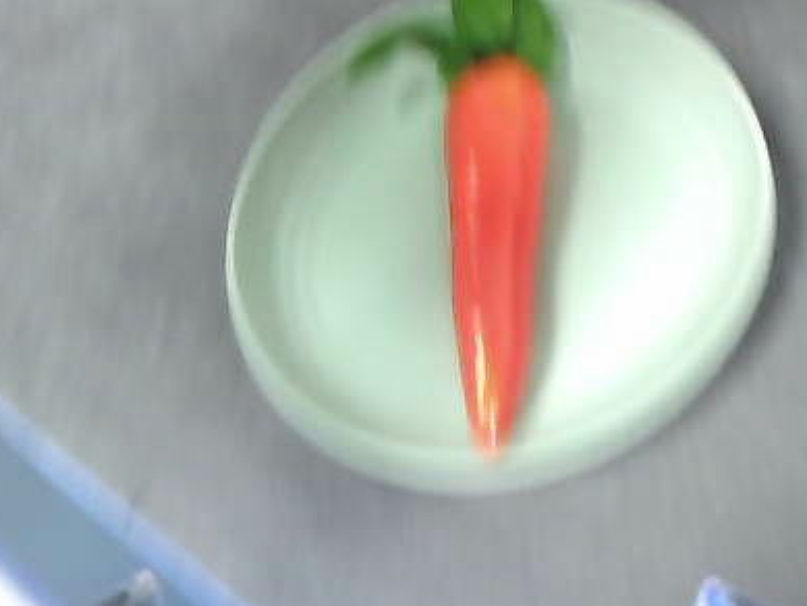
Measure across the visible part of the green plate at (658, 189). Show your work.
True size ≈ 19.7 cm
Edge pixels: (227, 273), (772, 197)
Size in the image = √((772 − 227)² + (273 − 197)²) = 550 px
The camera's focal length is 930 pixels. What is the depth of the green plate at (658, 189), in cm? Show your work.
Distance from the camera = focal length × true size / size in the image = 930 × 19.7 / 550 = 33.3 cm
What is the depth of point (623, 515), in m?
0.32
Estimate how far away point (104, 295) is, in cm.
39.7
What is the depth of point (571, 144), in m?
0.36
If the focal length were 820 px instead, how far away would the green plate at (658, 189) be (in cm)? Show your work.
Distance from the camera = focal length × true size / size in the image = 820 × 19.7 / 550 = 29.4 cm
